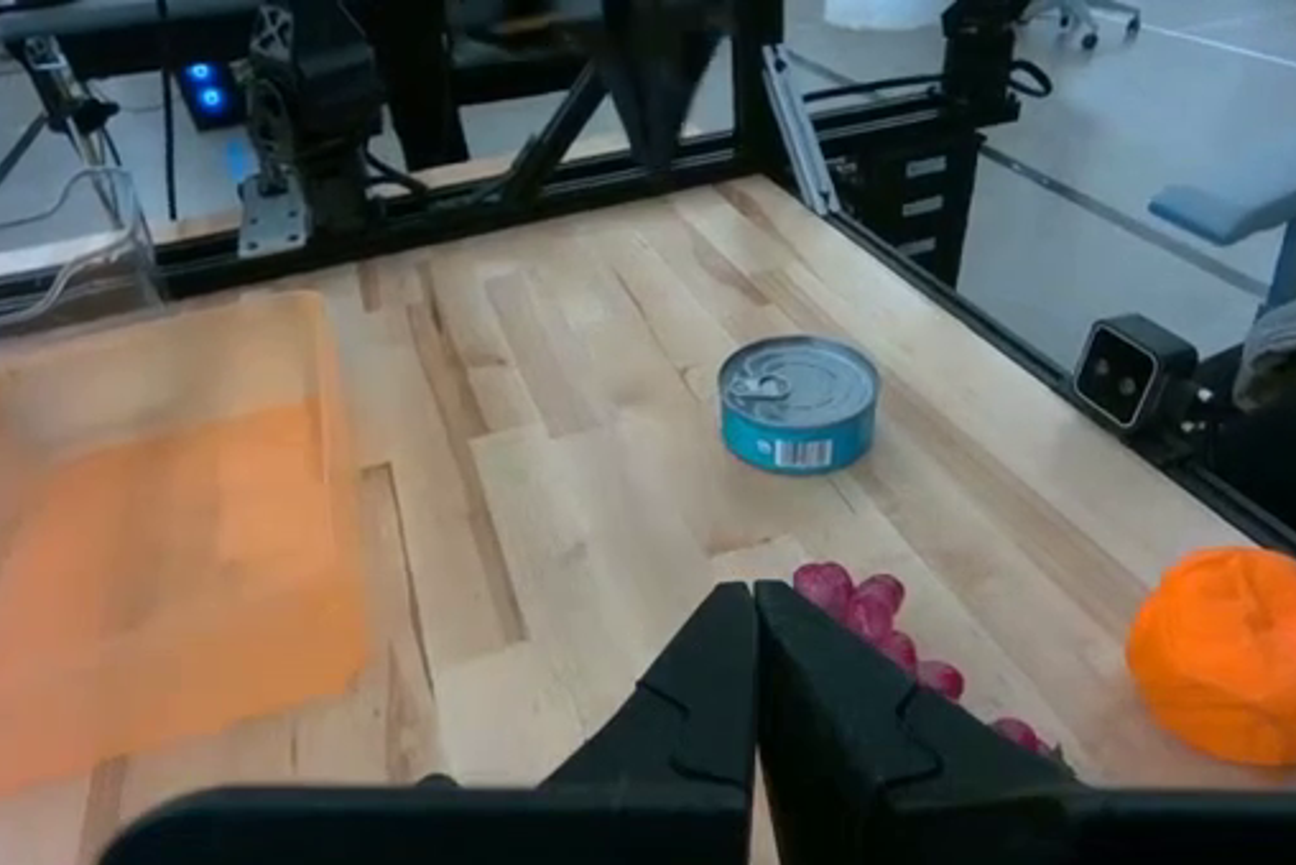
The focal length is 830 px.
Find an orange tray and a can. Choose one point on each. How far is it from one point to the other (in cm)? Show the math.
Orange tray: at (113, 588), depth ≈ 40.0 cm
Can: at (799, 384), depth ≈ 44.0 cm
Gap in the image plane ≈ 35.6 cm
Depth gap = 44.0 - 40.0 = 4.0 cm
Total distance = √(gap in the image plane² + depth gap²) = √(35.6² + 4.0²) = 35.8 cm
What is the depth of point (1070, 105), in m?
3.36
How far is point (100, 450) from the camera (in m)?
0.48
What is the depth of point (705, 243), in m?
0.65
